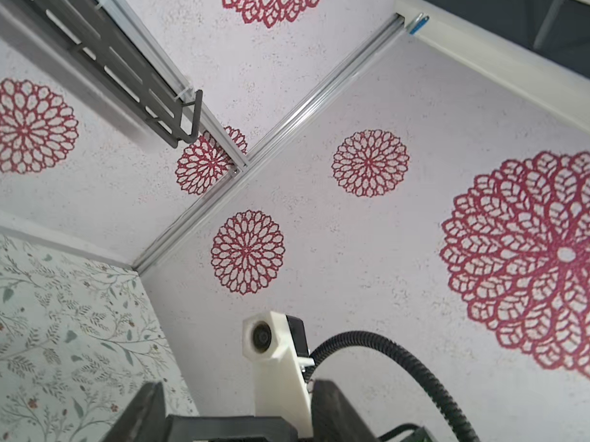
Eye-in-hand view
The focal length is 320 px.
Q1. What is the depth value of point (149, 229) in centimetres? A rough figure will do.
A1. 83 cm

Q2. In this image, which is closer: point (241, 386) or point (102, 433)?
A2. point (102, 433)

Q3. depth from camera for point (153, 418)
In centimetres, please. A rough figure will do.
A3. 8 cm

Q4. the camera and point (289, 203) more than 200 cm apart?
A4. no

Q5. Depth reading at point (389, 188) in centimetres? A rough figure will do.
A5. 78 cm

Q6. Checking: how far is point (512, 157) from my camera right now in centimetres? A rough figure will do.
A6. 74 cm

